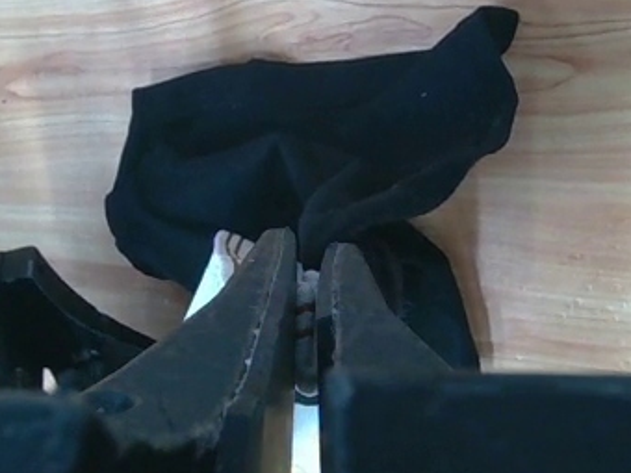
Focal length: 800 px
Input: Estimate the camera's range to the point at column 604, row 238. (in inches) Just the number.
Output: 11.0
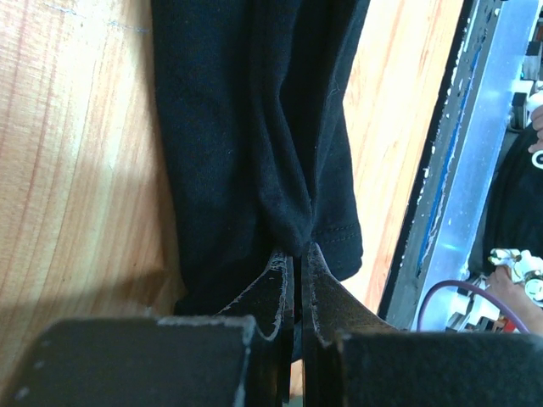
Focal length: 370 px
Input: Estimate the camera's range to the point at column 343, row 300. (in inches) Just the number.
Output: 3.4
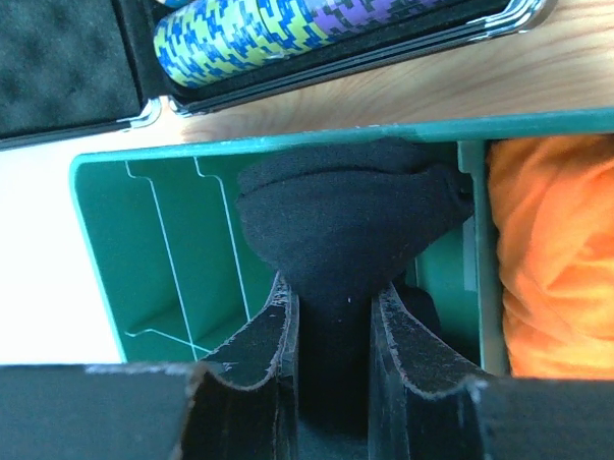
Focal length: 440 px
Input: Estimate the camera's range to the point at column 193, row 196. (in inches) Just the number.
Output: 10.4
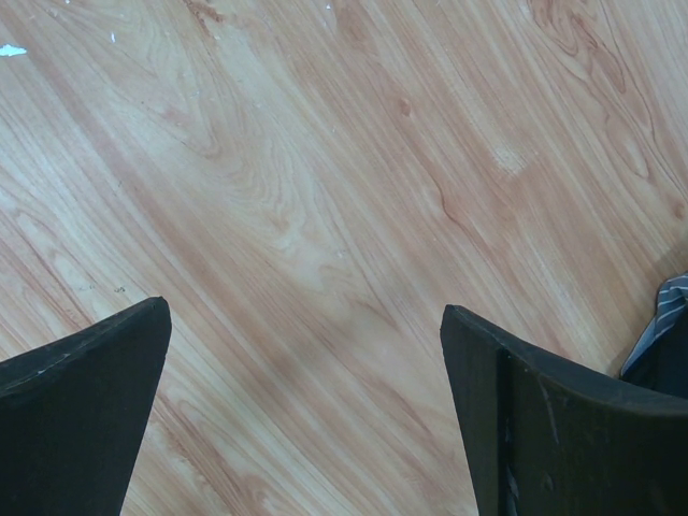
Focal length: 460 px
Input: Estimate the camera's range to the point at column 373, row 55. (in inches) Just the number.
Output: 9.5
